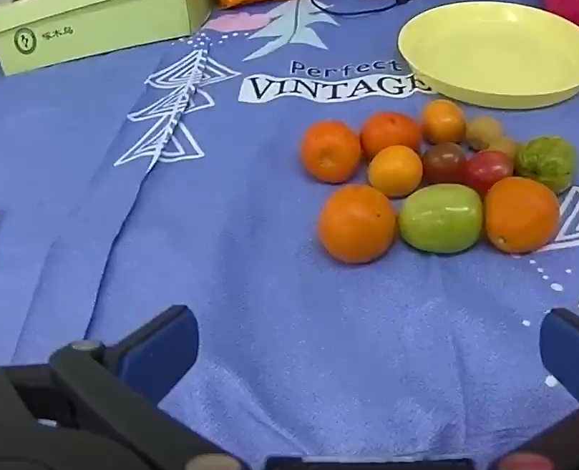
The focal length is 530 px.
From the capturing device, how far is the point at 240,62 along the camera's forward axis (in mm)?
514

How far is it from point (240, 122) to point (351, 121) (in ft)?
0.293

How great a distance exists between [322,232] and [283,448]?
0.119 metres

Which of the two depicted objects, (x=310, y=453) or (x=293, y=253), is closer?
(x=310, y=453)

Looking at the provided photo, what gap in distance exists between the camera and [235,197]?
354 millimetres

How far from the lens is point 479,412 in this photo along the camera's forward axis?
21.1cm

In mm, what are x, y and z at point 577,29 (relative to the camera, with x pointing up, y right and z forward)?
(192, 270, 424)

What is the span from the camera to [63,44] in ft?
1.922

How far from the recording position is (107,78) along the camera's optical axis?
0.534m

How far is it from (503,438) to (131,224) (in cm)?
26.2

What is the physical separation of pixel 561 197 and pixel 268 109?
24.1 cm

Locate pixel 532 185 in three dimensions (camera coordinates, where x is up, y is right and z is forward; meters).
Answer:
(0.025, 0.127, 0.260)

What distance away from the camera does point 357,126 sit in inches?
15.63

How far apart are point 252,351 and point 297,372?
26mm

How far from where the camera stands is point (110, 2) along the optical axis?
21.67 inches

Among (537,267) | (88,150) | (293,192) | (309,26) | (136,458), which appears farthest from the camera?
(309,26)

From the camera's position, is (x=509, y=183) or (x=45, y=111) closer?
(x=509, y=183)

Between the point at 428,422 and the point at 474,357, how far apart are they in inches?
1.53

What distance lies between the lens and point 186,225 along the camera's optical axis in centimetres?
34.0

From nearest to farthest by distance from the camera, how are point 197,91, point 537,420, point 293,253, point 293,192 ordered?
point 537,420, point 293,253, point 293,192, point 197,91

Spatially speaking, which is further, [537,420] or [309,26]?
[309,26]

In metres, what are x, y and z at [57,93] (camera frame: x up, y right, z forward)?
(0.147, -0.258, 0.531)

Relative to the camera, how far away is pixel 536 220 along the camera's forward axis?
0.253m
